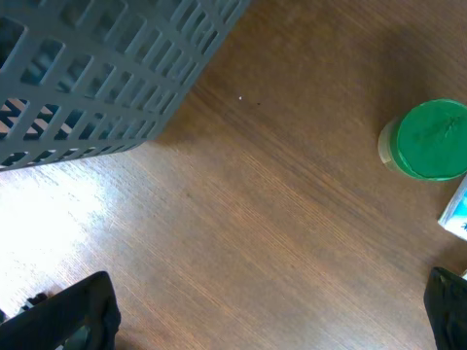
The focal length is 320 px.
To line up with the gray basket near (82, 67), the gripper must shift left.
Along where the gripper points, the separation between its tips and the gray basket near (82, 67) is 5 in.
